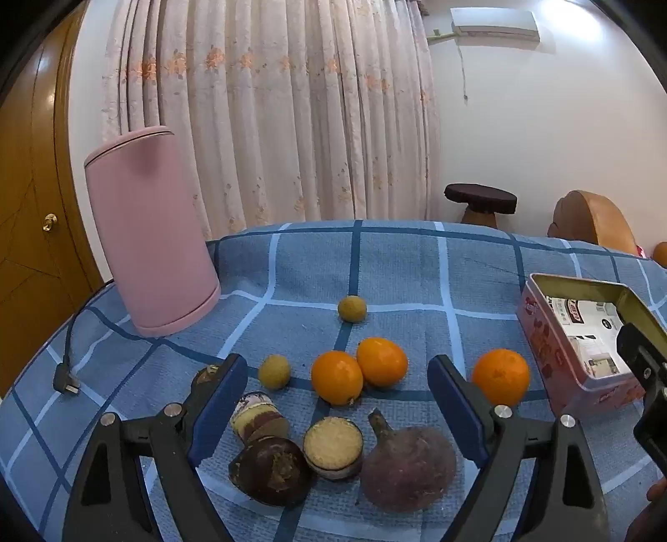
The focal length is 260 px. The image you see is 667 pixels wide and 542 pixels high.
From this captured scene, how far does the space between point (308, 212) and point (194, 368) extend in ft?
3.71

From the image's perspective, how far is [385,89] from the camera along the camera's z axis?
1326 millimetres

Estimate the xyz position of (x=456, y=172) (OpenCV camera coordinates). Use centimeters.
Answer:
(117.3, -111.4, 211.4)

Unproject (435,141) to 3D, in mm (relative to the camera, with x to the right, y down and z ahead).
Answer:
(921, -1337, 1960)

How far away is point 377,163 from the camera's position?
4.923ft

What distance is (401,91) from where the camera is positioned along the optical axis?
1480mm

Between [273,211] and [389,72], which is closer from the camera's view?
[273,211]

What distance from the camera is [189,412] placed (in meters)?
0.07

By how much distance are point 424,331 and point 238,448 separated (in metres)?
0.18

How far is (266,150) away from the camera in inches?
38.09

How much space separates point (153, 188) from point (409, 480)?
0.30 metres

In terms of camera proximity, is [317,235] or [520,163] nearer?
[317,235]

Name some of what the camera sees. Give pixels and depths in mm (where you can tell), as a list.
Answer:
- pink tin [554, 354]
- dark purple fruit [409, 467]: 88 mm
- tall pink cylinder appliance [152, 234]: 208 mm

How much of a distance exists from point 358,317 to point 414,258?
0.10 metres

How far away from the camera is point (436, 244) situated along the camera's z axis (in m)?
0.28

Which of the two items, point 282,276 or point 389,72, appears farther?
point 389,72

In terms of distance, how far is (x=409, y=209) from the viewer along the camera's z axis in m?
1.99

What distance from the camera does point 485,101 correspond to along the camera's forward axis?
1553mm
